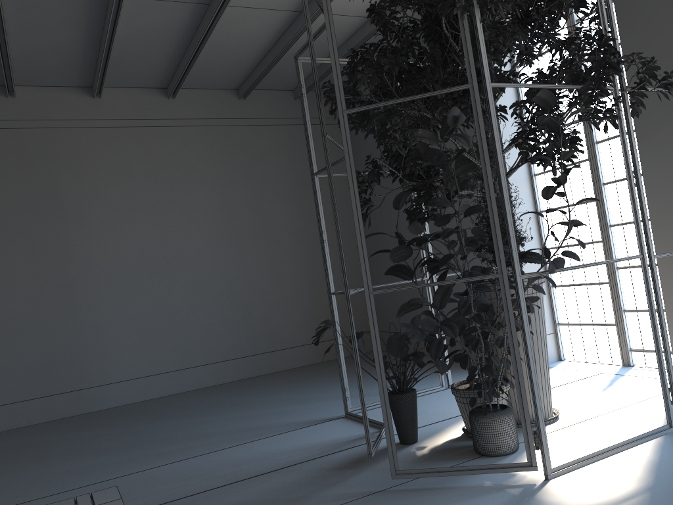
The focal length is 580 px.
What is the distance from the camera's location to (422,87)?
4.12m

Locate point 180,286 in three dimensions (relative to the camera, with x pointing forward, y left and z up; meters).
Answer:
(8.23, 2.20, -0.48)

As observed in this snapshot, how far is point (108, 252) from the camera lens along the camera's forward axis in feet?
25.8

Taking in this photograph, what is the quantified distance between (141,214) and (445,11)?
584 centimetres

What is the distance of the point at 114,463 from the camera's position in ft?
16.0

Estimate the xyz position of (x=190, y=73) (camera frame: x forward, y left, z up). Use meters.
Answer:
(7.99, 2.00, 2.46)

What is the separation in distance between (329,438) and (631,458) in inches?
87.8

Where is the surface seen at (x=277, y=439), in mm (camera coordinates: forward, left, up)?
(4913, 501, -1576)

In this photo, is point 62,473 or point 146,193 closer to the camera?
point 62,473

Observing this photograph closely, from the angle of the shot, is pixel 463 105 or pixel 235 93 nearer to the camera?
pixel 463 105

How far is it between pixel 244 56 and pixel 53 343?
4459 millimetres

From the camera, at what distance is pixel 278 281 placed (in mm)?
8875

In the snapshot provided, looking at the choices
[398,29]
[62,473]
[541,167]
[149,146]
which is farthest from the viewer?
[149,146]

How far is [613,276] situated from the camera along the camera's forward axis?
5775mm

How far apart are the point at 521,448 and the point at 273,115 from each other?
263 inches

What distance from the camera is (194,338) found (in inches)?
324

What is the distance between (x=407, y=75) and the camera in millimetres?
4129

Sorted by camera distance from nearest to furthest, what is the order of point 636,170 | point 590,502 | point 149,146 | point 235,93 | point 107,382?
1. point 590,502
2. point 636,170
3. point 107,382
4. point 149,146
5. point 235,93

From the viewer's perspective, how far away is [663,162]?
4.64m

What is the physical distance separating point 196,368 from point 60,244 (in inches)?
96.6

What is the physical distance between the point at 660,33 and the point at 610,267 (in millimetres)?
2246

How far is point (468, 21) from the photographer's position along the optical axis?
4270 mm

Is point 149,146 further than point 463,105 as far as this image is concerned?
Yes
